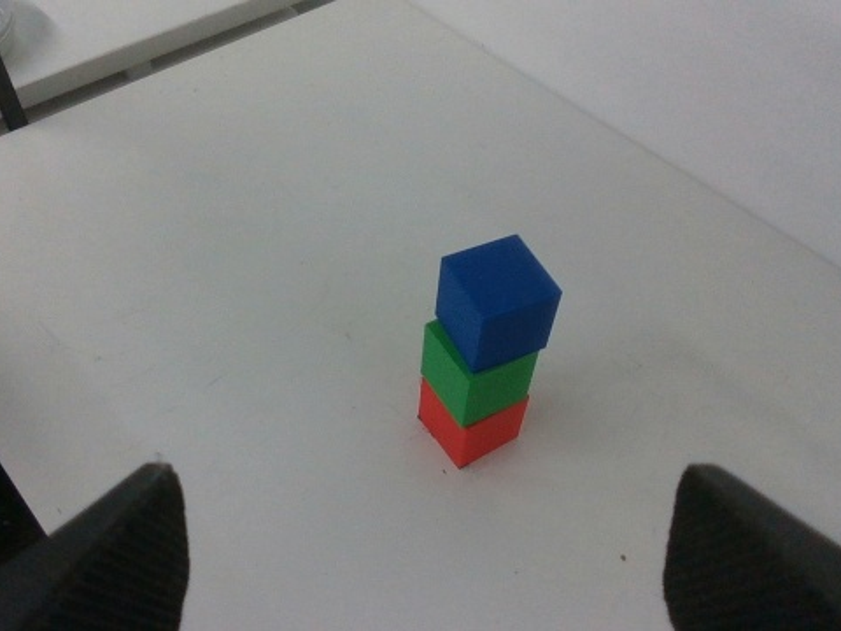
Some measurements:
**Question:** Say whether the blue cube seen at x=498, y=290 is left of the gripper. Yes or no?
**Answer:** No

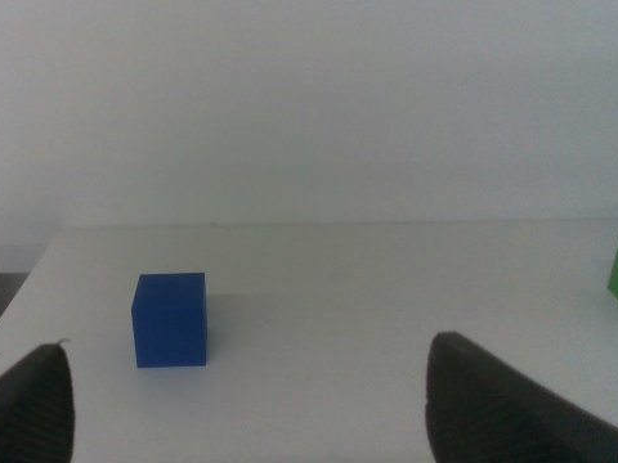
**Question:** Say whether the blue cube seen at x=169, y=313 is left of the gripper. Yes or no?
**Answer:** Yes

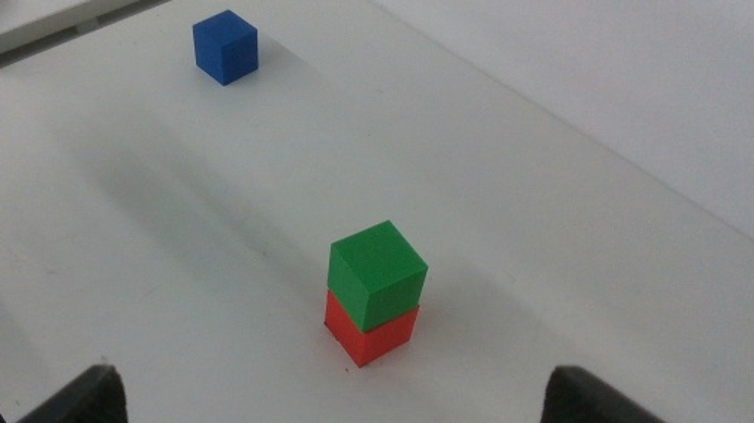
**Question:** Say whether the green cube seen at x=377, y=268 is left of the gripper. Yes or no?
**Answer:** No

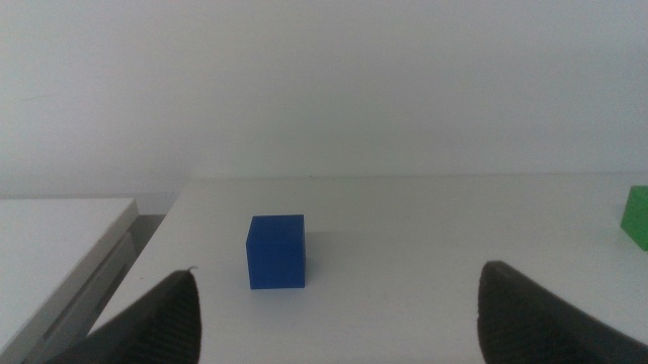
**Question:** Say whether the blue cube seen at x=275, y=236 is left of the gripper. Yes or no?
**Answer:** Yes

